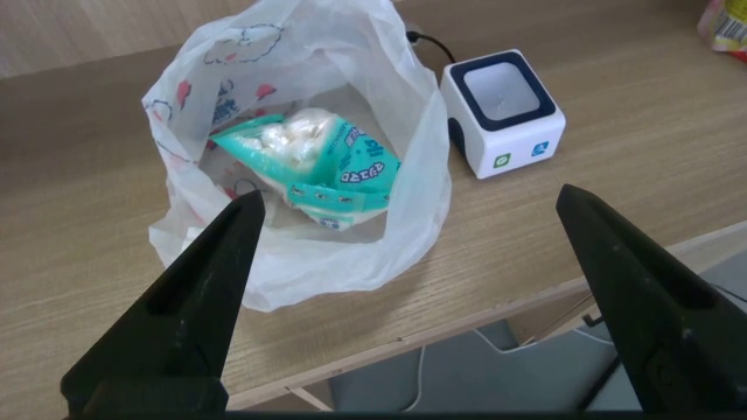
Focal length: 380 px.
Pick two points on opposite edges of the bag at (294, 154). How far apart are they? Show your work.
Physical size ~ 23.0 cm
Endpoints: (163, 161), (449, 146)
Size in pixels = sqrt((449 - 163)**2 + (161 - 146)**2) = 286 px
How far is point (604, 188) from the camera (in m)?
0.395
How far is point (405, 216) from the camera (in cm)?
27.5
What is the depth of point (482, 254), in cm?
35.3
